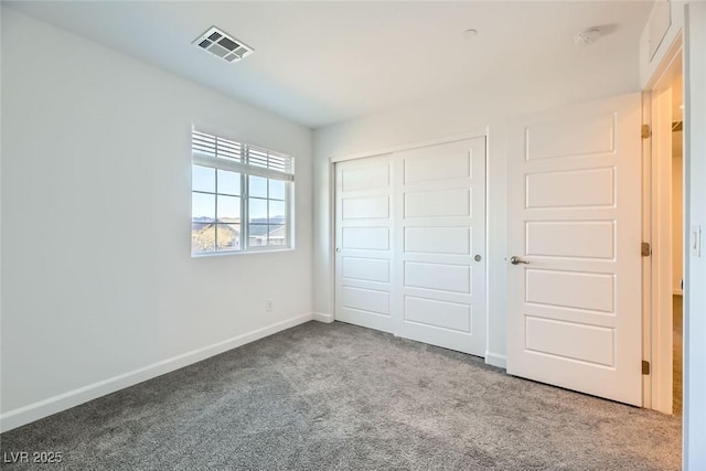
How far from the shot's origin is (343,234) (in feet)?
13.1

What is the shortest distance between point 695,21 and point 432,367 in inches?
104

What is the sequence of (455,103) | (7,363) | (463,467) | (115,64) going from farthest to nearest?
(455,103) > (115,64) > (7,363) > (463,467)

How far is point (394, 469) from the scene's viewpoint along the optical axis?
1553mm

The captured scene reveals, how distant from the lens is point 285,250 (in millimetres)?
3762

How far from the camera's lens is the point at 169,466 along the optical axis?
5.21ft

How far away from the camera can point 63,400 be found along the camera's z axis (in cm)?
208

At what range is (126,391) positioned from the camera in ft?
7.67

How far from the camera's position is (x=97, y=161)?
88.7 inches

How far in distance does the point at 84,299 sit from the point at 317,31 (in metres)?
2.52

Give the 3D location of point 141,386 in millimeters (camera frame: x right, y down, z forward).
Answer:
(-1664, 1191, 2406)

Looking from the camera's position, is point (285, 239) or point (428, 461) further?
point (285, 239)

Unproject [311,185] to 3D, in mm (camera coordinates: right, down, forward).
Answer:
(-562, -674, 4148)

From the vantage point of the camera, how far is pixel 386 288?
11.9 feet

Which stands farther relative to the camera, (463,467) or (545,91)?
(545,91)

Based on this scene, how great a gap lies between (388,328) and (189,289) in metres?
2.17

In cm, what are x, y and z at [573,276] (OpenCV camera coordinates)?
(167, 31, 232)

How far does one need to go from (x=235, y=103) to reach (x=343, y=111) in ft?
3.84

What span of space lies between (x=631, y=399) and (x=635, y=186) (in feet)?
4.85

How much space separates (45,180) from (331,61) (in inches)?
86.1

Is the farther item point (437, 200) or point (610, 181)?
point (437, 200)

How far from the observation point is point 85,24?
205 cm

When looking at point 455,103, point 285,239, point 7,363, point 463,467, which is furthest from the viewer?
point 285,239
